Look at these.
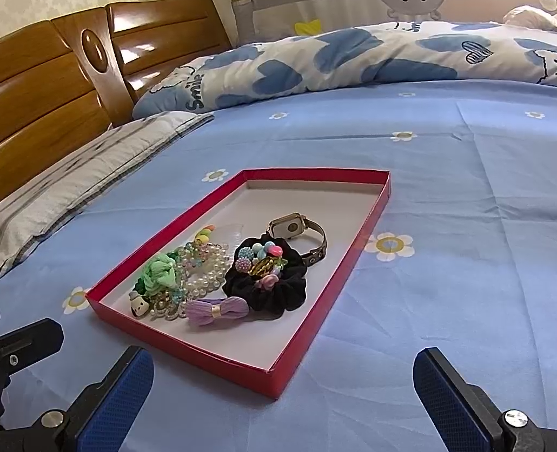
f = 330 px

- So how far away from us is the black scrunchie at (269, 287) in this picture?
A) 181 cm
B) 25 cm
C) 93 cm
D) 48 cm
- B
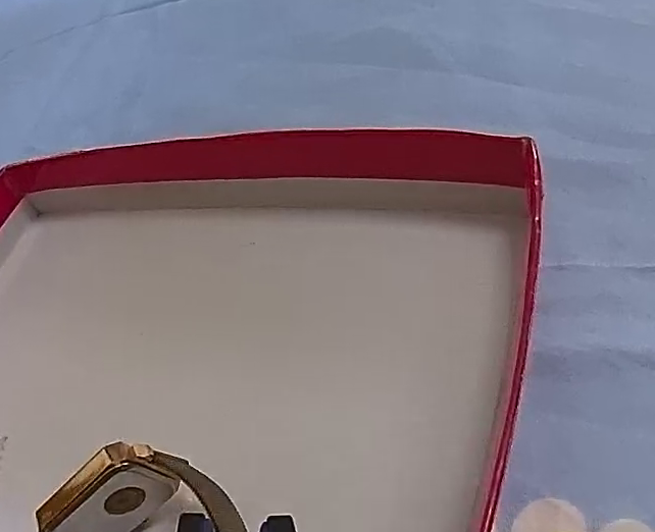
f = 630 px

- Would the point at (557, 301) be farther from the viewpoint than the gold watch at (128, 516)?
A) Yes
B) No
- A
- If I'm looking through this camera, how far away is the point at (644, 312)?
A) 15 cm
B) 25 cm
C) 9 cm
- A
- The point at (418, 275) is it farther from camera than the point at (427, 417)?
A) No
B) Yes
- B
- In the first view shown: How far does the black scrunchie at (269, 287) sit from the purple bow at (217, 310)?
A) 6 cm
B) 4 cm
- B
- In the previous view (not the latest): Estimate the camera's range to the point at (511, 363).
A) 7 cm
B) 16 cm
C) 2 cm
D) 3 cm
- B
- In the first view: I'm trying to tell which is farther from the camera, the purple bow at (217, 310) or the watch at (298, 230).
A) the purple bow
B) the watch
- B
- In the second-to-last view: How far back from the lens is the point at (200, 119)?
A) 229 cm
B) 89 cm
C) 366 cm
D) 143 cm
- B
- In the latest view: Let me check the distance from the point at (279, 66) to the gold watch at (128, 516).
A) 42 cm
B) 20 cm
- B
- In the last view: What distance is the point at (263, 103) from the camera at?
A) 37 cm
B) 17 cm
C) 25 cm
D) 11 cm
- C
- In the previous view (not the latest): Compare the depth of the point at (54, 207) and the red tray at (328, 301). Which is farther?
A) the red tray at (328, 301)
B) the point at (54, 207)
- B
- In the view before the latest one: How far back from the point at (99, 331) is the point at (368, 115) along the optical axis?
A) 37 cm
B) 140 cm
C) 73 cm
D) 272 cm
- A
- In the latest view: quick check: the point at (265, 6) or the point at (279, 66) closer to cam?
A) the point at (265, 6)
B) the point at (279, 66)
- B
